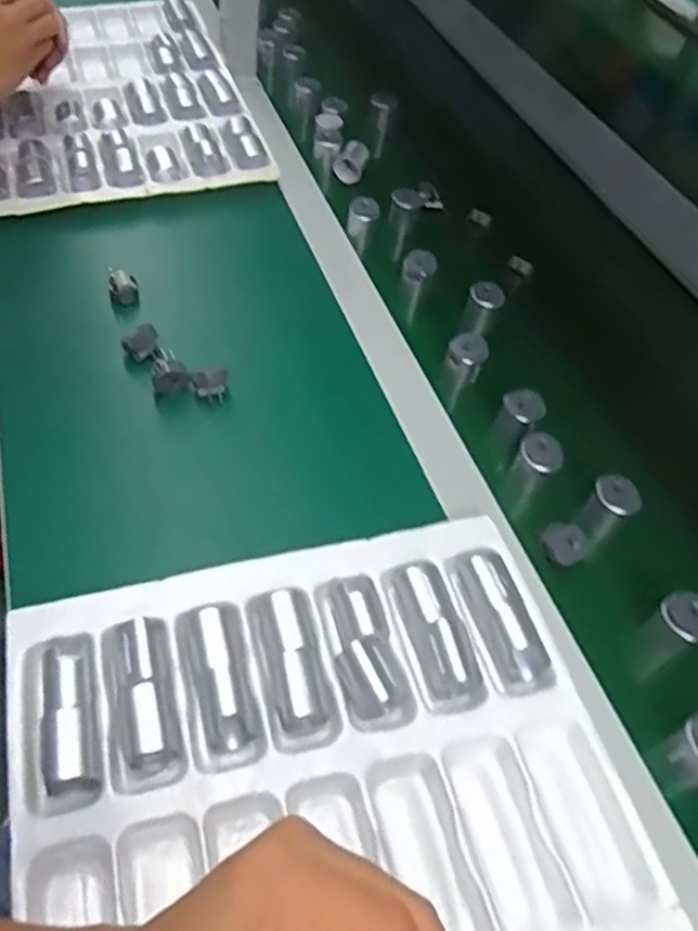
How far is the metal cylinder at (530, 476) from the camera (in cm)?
56.4
